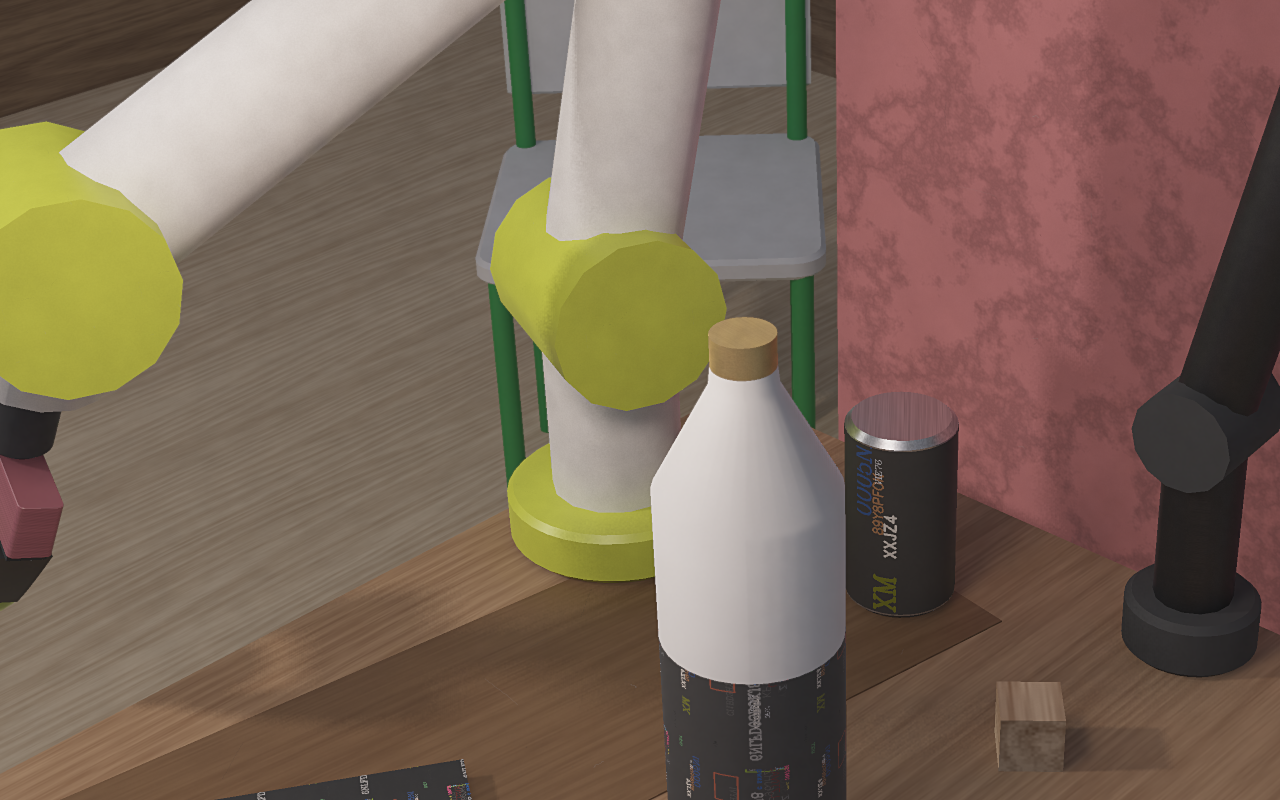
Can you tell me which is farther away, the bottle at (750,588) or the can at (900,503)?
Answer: The can is farther.
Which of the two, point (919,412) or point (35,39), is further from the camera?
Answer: The more distant is point (35,39).
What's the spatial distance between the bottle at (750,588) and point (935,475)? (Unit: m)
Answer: ~0.31 m
